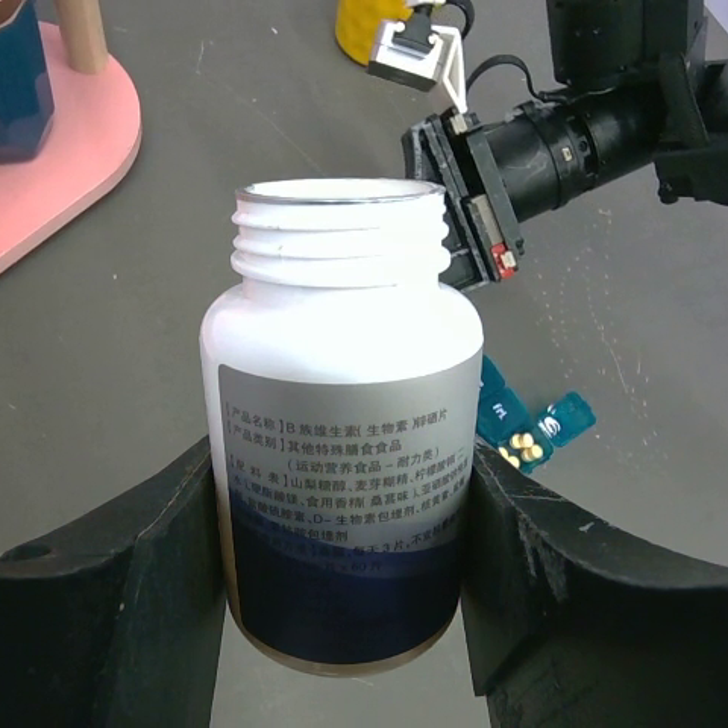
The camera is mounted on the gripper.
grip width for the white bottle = 45 mm
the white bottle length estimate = 88 mm
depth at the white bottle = 85 mm
